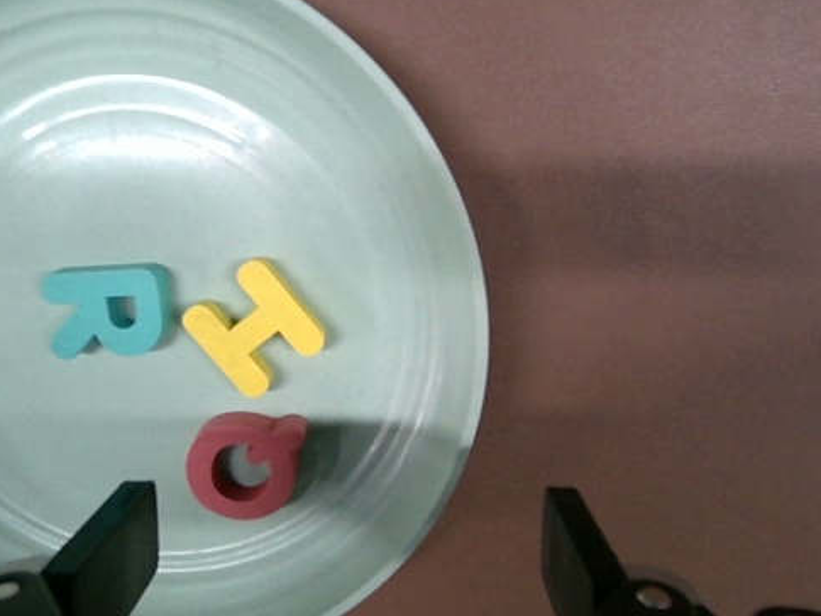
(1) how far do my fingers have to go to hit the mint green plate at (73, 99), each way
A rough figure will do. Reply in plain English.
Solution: 8 centimeters to the left, 11 centimeters up and 3 centimeters forward in the gripper frame.
